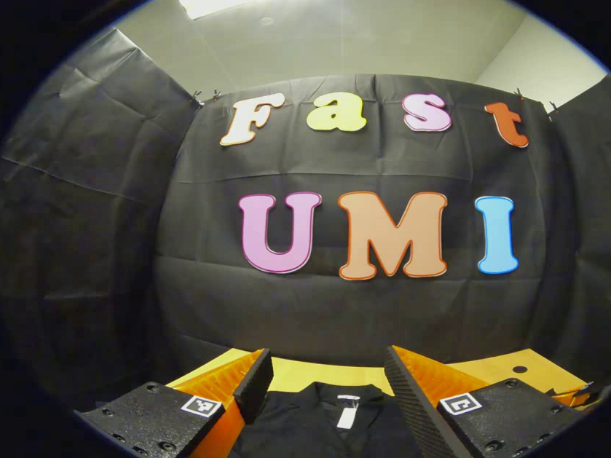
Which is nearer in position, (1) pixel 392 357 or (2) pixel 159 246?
(1) pixel 392 357

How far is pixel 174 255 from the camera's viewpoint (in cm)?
84.6

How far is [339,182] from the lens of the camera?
28.13 inches

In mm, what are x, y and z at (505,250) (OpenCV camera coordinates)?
(600, 65, 500)

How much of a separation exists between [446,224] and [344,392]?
0.591 m

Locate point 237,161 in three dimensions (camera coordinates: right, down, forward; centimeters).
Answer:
(-27.6, -30.8, 86.5)

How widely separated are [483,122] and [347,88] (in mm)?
569

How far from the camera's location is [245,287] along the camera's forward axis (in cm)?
74.8

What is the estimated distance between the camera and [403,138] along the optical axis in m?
0.676

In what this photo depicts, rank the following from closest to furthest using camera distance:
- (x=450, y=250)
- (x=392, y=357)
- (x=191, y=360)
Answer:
1. (x=392, y=357)
2. (x=450, y=250)
3. (x=191, y=360)

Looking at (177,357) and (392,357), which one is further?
(177,357)

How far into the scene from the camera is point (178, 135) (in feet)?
3.094

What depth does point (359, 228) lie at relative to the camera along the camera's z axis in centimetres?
66.0

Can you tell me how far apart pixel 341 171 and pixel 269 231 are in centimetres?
32.4

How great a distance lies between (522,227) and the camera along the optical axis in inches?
18.87

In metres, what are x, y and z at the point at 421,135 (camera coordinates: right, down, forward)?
(0.382, -0.371, 0.654)

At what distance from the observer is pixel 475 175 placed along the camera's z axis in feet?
1.874

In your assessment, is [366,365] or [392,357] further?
[366,365]

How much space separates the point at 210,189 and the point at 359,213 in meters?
0.596

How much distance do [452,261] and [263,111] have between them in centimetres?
99.3

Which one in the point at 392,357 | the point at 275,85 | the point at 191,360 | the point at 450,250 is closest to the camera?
the point at 392,357

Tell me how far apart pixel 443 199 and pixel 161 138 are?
45.30 inches

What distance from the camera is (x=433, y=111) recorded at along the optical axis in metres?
0.651
